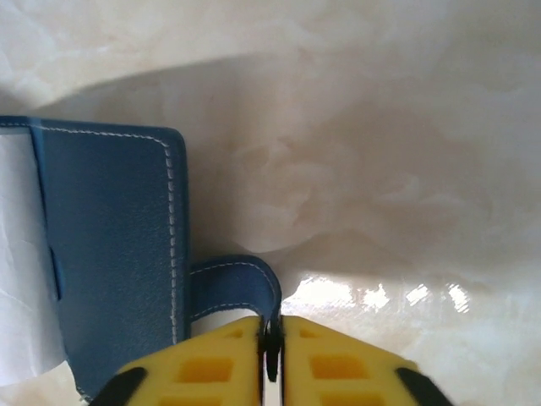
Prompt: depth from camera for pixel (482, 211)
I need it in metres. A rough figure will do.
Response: 0.10

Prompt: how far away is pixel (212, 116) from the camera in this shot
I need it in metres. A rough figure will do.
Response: 0.11

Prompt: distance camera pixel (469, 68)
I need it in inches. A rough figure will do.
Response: 3

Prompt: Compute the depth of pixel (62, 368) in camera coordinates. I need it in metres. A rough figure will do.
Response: 0.15

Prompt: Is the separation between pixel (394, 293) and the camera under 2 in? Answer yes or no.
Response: no

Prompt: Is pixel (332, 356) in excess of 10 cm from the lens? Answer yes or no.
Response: no

